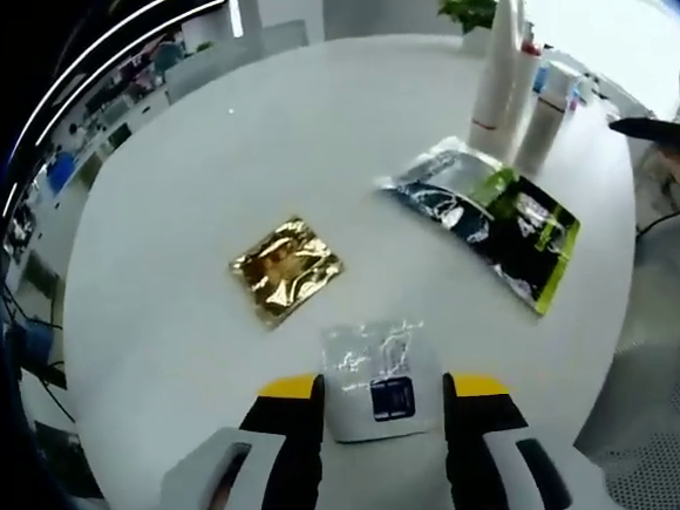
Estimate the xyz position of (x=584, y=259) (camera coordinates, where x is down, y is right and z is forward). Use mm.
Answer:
(0, 200, 130)

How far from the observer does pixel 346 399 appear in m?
0.115

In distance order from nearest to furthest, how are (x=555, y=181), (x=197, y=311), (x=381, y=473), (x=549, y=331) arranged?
(x=381, y=473), (x=549, y=331), (x=197, y=311), (x=555, y=181)

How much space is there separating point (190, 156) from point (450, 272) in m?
0.360

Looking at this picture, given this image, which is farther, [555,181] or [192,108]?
[192,108]

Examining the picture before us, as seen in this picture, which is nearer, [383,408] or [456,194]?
[383,408]

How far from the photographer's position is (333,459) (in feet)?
0.320

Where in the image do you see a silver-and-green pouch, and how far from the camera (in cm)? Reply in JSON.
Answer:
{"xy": [491, 216], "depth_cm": 16.0}

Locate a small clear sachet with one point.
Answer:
[374,380]

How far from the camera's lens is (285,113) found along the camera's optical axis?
0.307m

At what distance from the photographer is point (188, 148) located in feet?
1.029

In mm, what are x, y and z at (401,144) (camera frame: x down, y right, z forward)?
(-111, 58, 225)

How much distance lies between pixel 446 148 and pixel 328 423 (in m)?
0.251

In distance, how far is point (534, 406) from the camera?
0.090 meters

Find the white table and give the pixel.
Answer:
(163, 192)

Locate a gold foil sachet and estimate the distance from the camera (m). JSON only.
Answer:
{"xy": [285, 266], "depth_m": 0.165}

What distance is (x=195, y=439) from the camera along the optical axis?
0.350 feet

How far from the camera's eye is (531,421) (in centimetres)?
8.5

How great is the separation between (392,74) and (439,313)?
45.0 centimetres

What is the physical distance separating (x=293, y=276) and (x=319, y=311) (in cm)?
3.1

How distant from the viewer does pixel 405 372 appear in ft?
0.387
